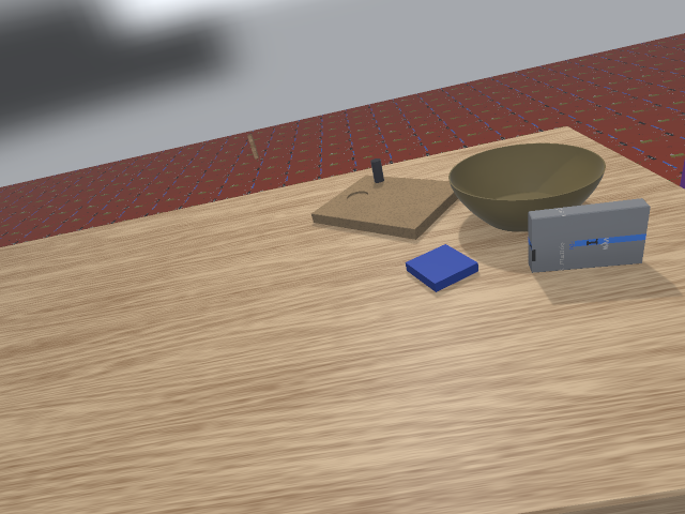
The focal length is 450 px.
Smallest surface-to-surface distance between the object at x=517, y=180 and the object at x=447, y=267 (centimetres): 4.6
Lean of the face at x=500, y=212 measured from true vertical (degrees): 28
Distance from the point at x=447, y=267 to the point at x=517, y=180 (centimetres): 18.7
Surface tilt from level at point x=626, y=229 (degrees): 90
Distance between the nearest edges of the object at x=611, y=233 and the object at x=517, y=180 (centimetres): 2.5
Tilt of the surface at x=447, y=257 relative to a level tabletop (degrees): 0
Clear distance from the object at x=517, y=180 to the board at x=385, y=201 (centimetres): 2.7
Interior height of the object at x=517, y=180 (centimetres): 4.8
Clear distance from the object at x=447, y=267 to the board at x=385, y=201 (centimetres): 4.5
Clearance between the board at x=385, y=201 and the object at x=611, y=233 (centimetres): 12.6
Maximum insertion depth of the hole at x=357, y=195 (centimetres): 0.3
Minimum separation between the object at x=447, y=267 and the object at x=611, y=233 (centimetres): 4.5
